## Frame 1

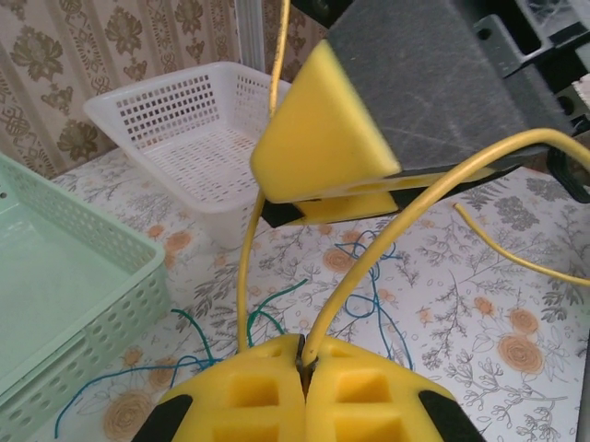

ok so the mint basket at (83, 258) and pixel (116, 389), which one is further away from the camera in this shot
The farther one is the mint basket at (83, 258).
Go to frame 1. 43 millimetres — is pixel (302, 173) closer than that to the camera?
no
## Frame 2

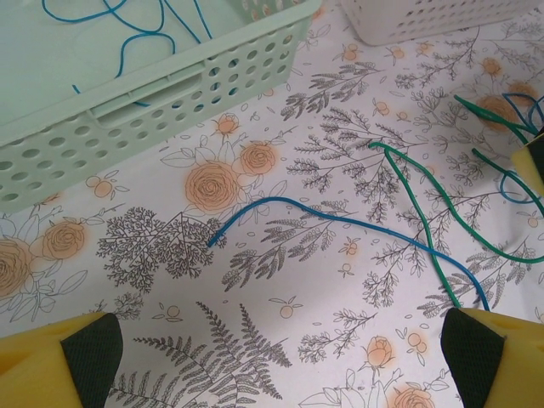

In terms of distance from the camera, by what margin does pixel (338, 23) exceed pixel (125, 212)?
The gap is 86 millimetres.
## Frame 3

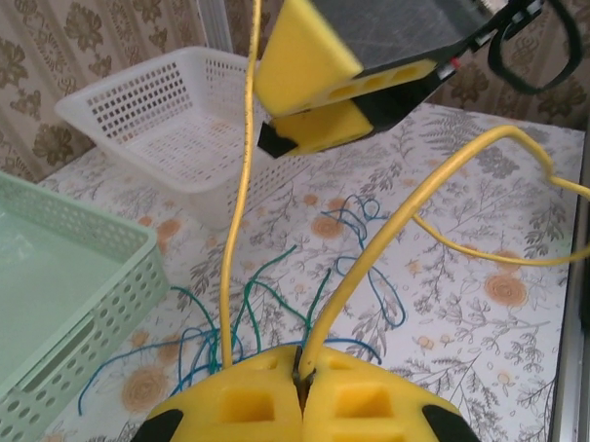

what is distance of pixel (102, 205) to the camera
532 millimetres from the camera.
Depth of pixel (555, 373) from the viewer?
It's roughly 318 millimetres from the lens.
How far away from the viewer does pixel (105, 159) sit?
Looks like 618 millimetres.
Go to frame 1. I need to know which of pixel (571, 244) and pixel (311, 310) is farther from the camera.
Pixel (571, 244) lies farther out.
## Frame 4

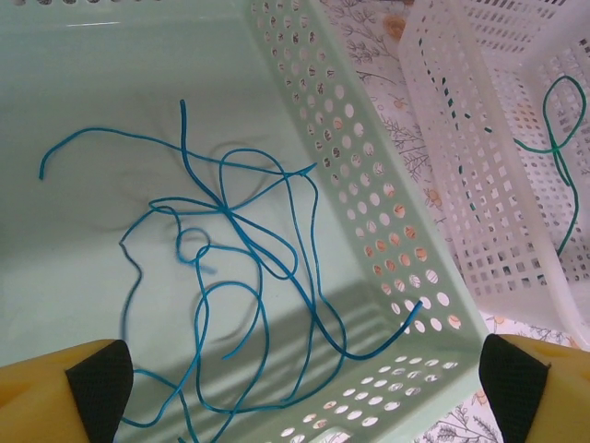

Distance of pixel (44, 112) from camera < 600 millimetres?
yes
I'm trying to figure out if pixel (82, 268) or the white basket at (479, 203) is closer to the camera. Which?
The nearer one is pixel (82, 268).
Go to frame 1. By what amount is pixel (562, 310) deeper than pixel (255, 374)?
306 millimetres more distance.
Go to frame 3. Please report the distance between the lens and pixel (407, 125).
616 millimetres or so.
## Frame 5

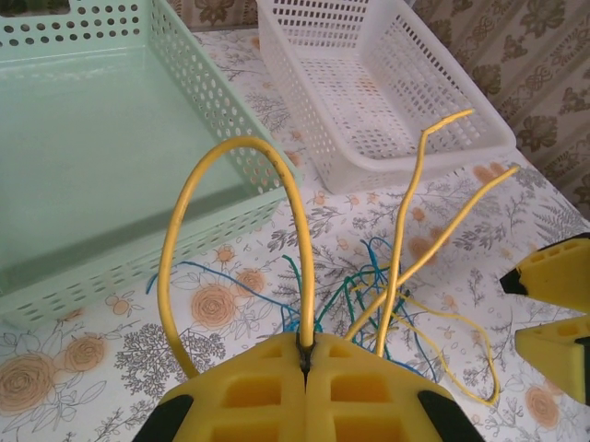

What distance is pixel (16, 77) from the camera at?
The depth is 391 millimetres.
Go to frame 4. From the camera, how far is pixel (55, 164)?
Maybe 225 millimetres.
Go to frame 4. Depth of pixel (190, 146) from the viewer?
261 millimetres or so.
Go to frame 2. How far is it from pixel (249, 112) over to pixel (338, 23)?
Best guess: 138 millimetres.
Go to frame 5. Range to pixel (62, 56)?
Pixel (62, 56) sits about 424 millimetres away.
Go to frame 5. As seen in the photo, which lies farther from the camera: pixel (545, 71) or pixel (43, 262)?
Probably pixel (545, 71).
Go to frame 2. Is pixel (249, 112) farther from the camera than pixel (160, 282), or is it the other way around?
It's pixel (249, 112).
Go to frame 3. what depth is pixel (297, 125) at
Depth: 215 millimetres.
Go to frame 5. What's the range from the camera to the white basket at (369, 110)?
Maybe 556 millimetres.
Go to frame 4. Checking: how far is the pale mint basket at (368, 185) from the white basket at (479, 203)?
About 93 millimetres apart.
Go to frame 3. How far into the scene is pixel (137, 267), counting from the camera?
Pixel (137, 267) sits about 353 millimetres away.
